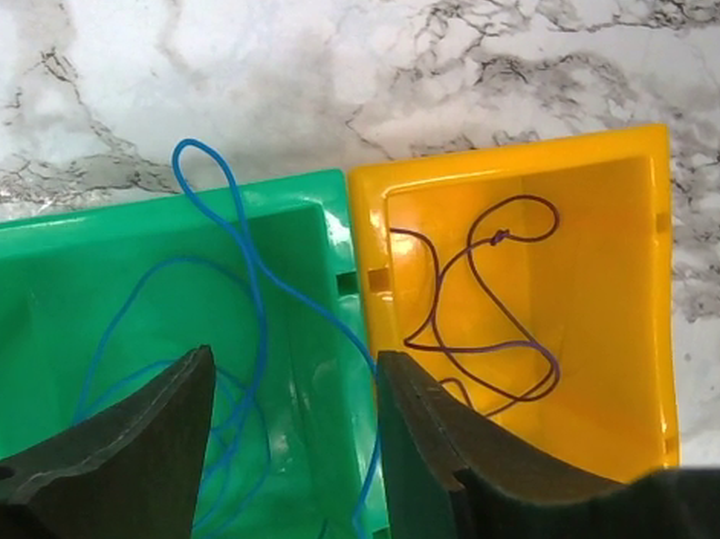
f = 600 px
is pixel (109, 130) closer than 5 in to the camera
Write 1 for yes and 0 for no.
0

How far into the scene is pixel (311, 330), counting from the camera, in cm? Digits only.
21.4

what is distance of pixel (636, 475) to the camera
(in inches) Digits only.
9.6

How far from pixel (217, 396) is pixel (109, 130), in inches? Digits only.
4.6

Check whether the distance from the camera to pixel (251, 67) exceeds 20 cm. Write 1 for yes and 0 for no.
1

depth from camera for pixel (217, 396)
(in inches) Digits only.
10.0

